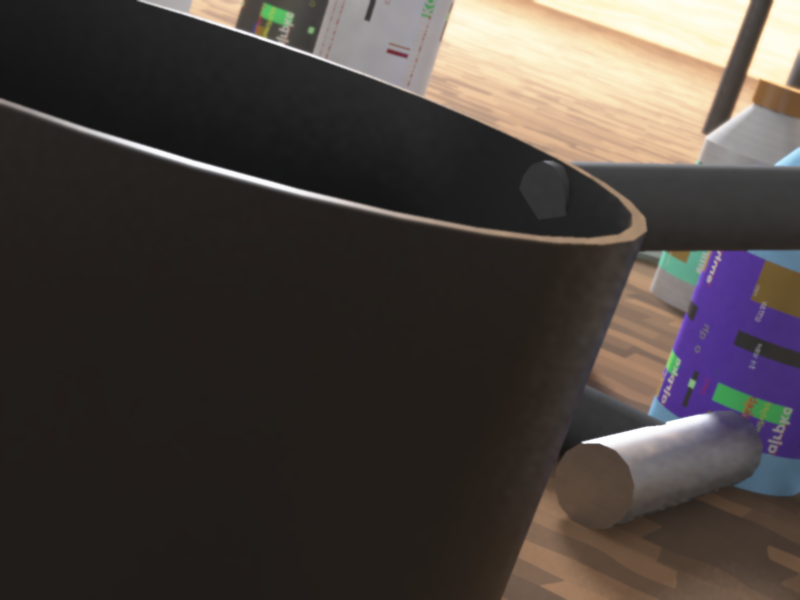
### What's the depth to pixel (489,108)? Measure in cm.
Maybe 154 cm.

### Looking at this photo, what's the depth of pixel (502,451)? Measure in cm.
That's 30 cm.

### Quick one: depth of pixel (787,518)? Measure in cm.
59 cm or so.

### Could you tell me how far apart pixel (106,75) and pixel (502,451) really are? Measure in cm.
Somewhere around 19 cm.

